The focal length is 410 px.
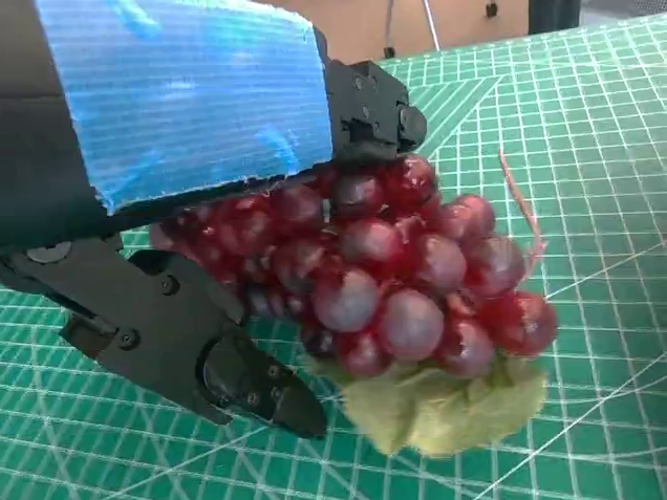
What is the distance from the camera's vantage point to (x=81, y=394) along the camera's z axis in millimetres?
174

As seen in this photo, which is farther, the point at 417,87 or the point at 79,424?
the point at 417,87

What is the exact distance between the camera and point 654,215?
16.0 cm

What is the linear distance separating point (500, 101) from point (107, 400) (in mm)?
245

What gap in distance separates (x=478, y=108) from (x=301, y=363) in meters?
0.171

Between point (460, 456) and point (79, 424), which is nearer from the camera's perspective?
point (460, 456)

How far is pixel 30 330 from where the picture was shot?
0.683 ft

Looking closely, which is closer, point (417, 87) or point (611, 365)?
point (611, 365)

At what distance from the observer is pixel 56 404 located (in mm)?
174

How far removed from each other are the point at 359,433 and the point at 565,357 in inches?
2.84

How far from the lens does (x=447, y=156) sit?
212mm

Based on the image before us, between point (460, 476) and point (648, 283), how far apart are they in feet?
0.310

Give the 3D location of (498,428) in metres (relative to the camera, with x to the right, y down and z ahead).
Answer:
(0.048, 0.051, 0.117)

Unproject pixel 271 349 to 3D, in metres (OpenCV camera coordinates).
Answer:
(-0.025, 0.040, 0.166)

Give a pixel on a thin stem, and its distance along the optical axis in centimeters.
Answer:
[522, 203], 18.0 centimeters

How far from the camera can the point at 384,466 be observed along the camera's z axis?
12.6 centimetres

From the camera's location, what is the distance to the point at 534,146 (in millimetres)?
201

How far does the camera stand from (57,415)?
170mm
